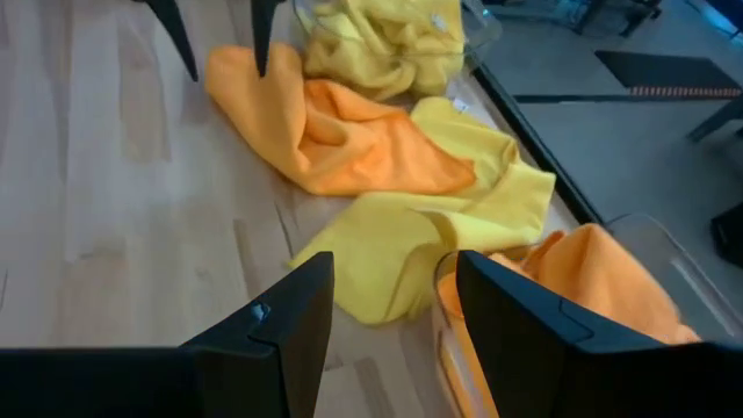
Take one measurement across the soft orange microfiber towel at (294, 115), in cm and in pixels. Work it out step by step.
Actual span ≈ 28.7 cm
Edge pixels: (207, 67), (433, 193)
Span in the image = √((433 - 207)² + (193 - 67)²) = 259 px
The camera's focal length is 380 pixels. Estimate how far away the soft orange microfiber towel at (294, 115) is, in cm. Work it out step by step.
Distance from the camera = focal length · actual span / span in the image = 380 · 28.7 / 259 = 42.1 cm
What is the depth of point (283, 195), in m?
0.384
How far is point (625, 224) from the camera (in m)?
0.361
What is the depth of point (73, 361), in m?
0.034
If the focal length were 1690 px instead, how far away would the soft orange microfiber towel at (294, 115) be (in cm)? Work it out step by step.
Distance from the camera = focal length · actual span / span in the image = 1690 · 28.7 / 259 = 187.3 cm
